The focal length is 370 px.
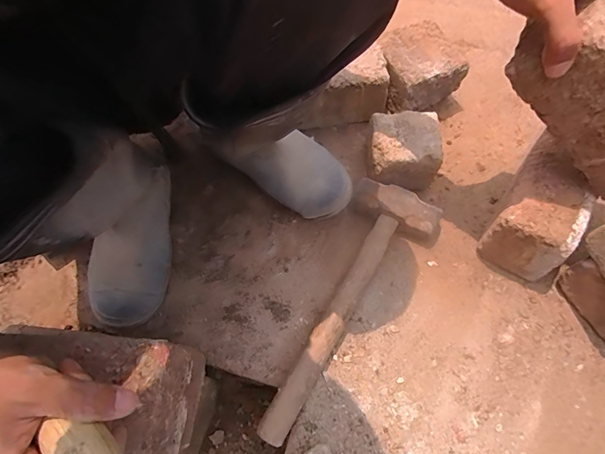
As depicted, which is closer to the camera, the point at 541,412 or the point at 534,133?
the point at 541,412

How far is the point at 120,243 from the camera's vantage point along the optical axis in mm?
469

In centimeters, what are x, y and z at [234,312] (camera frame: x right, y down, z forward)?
(-8.9, 11.3, 47.5)

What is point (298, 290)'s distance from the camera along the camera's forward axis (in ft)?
1.604

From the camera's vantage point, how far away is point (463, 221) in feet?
1.728

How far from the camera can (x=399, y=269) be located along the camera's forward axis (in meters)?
0.496

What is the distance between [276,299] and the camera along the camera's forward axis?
48.2cm

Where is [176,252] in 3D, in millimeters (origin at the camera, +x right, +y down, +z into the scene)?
(-178, 37, 518)

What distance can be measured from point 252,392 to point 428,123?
0.430 metres

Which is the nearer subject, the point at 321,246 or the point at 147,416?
the point at 147,416

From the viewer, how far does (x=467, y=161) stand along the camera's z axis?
0.575 m

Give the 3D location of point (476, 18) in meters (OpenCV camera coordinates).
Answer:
(0.326, -0.388, 0.730)

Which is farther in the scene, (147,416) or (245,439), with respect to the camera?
(245,439)

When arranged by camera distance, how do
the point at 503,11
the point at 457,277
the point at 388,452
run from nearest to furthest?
1. the point at 388,452
2. the point at 457,277
3. the point at 503,11

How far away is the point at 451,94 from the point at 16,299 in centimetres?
73.3

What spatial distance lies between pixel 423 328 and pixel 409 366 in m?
0.052

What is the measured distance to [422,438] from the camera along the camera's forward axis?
0.398 metres

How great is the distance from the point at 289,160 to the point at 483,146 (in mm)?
307

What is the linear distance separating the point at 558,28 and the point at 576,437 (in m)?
0.408

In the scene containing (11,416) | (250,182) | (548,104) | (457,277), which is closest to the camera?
(11,416)

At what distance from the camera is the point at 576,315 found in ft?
1.500

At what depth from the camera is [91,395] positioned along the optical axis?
21.1cm

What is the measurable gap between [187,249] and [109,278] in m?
0.106
